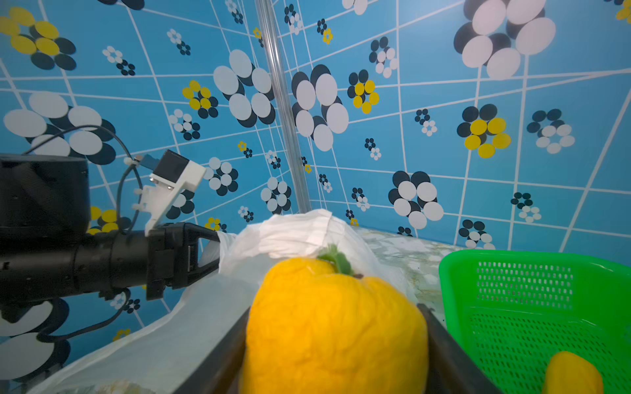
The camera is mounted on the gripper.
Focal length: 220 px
1. What's the as-the-crow-flies distance from pixel (591, 79) to pixel (503, 173) in m?
0.202 m.
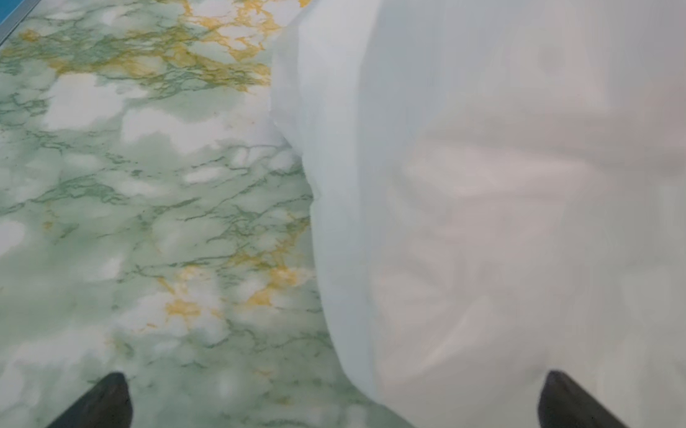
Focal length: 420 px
2. What's the as-the-crow-flies distance from pixel (2, 50) to pixel (582, 404) in m?
0.319 m.
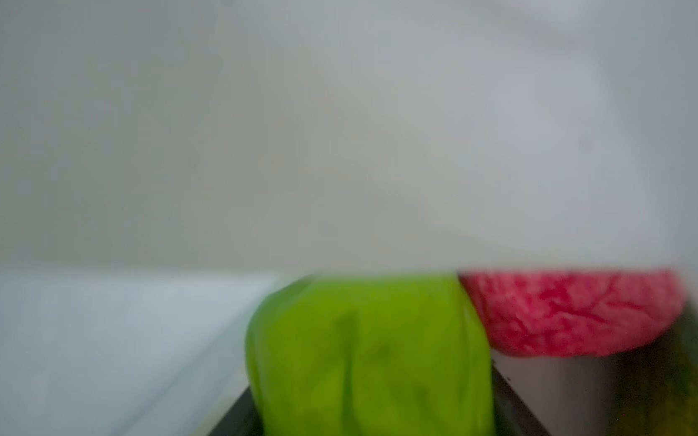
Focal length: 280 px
3. What's the as-the-crow-flies distance from pixel (74, 413) to pixel (149, 363) in m?
0.036 m.
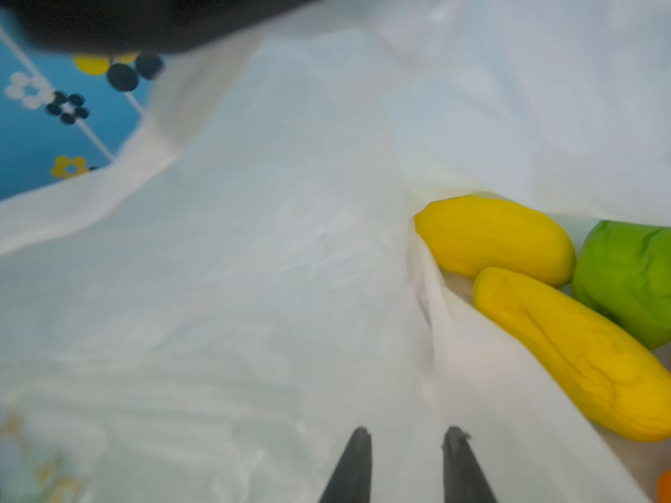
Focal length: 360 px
4. What's the as-the-crow-flies distance from pixel (531, 316) to pixel (1, 408) in m?
0.338 m.
